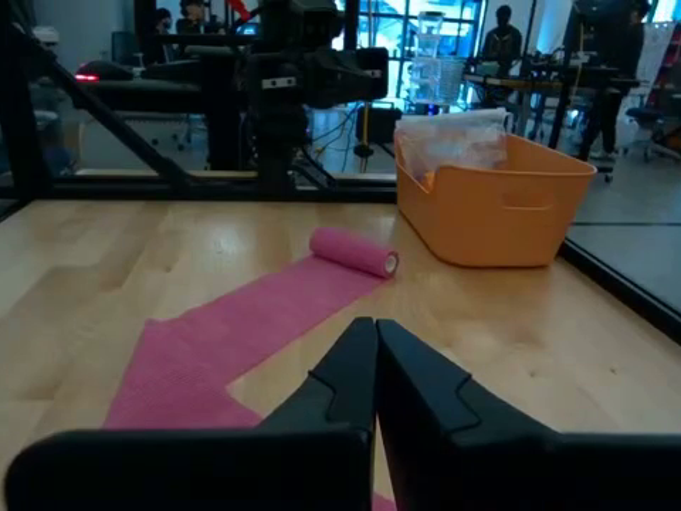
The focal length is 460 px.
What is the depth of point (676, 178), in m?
4.610
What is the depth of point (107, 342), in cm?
37.5
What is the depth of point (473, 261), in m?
0.533
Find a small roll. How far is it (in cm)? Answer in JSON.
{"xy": [353, 251], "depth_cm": 50.7}
